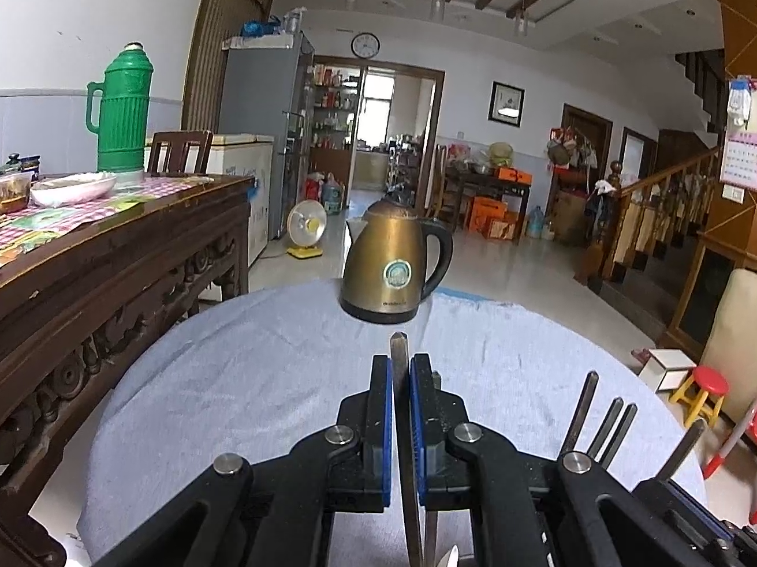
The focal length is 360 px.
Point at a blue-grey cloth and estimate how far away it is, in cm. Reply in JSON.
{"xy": [258, 371], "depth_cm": 45.8}
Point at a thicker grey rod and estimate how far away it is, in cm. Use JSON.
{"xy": [624, 425], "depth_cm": 15.8}
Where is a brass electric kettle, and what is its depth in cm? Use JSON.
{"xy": [383, 287], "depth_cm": 62.6}
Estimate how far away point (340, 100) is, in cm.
423.6
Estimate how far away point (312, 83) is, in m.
3.735
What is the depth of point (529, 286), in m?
2.784
